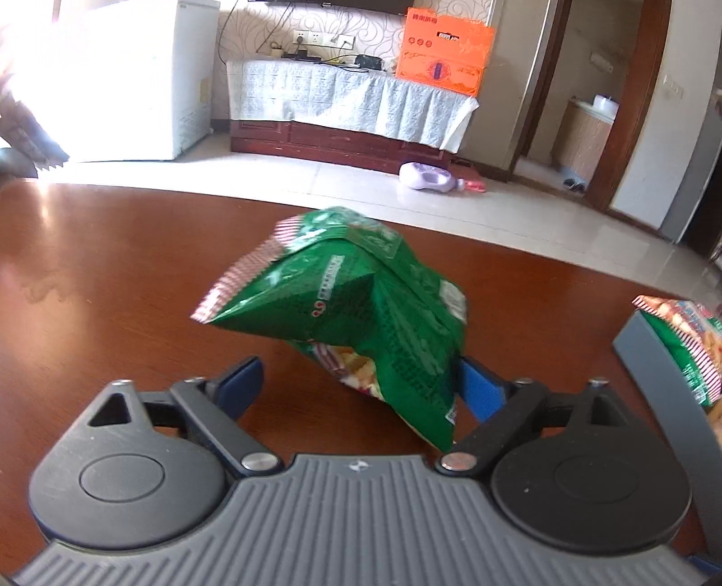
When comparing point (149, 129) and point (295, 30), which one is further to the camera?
point (295, 30)

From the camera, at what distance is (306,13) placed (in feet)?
4.866

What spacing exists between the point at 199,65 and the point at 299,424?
78.02 inches

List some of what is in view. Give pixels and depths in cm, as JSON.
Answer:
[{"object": "glossy reddish-brown wooden table", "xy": [113, 271], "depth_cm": 20.8}]

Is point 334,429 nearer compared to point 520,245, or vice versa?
point 334,429

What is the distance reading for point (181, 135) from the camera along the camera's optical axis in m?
1.468

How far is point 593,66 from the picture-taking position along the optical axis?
7.817ft

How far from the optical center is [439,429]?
0.134 m

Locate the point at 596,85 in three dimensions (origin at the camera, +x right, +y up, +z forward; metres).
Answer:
(2.589, 2.170, 2.526)

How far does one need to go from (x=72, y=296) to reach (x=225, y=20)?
7.089 feet

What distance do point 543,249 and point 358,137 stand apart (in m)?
1.069

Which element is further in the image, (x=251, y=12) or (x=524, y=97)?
(x=524, y=97)

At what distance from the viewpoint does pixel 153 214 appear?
274mm

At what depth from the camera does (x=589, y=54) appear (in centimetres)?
230.2

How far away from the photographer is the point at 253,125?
1567mm

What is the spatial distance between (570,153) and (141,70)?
3592mm

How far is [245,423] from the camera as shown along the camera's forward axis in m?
0.149

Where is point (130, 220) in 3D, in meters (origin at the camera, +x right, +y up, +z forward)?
(-0.218, 0.059, 0.261)
